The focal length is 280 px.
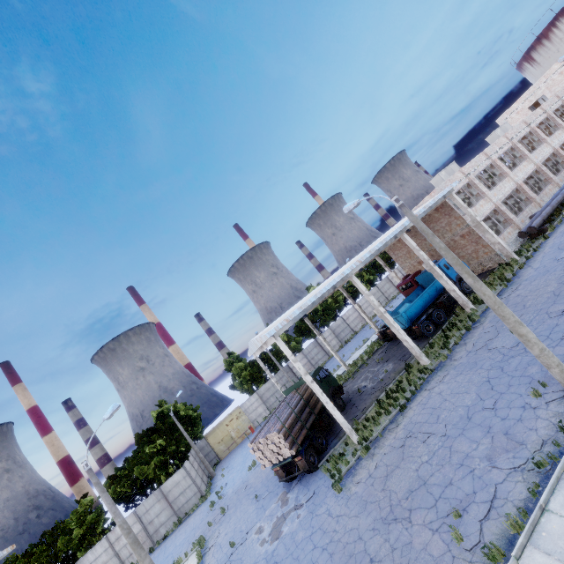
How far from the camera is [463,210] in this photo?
79.9 feet

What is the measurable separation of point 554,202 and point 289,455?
31.1 m

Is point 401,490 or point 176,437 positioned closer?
point 401,490

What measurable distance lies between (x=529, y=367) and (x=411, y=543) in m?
8.39

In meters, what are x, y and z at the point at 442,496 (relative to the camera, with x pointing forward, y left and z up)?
(9.61, -5.48, -7.31)

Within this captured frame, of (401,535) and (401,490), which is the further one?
(401,490)

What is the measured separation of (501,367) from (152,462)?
34766 mm

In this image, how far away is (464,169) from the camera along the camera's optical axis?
2748 cm

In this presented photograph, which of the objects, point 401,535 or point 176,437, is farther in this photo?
point 176,437

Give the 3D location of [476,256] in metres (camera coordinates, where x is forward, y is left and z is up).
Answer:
(26.72, -18.41, 2.46)

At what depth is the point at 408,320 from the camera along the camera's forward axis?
2252 cm

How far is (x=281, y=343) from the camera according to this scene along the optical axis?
17375mm

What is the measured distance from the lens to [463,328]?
1884 centimetres

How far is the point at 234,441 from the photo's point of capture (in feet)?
121

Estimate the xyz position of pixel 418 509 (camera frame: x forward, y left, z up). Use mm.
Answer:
(9852, -4756, -7958)

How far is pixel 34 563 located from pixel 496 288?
47373 mm

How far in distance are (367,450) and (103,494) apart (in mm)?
12905

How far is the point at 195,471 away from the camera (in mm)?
31281

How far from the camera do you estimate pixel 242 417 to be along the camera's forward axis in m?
39.5

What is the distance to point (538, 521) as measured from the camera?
7.10m

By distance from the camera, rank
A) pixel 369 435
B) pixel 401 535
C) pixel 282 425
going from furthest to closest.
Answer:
pixel 282 425 → pixel 369 435 → pixel 401 535

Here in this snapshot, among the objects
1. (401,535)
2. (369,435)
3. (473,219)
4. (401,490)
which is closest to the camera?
(401,535)

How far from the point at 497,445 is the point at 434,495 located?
2773mm
